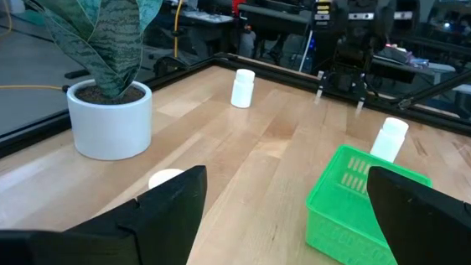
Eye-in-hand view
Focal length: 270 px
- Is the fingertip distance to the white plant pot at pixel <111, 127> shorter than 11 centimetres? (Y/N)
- N
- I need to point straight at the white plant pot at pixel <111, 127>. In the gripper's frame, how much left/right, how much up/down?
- 7.0 inches left, then 2.0 inches down
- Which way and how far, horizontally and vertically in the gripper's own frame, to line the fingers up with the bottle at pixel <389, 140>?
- 8.1 inches right, then 4.3 inches down
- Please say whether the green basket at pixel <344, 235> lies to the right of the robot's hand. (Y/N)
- Y
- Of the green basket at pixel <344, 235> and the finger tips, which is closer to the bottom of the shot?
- the green basket at pixel <344, 235>
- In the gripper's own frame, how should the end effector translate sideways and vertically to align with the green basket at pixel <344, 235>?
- 2.8 inches right, then 4.6 inches down
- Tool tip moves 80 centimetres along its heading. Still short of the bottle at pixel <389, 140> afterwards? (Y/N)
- N
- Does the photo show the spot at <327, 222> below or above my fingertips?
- below
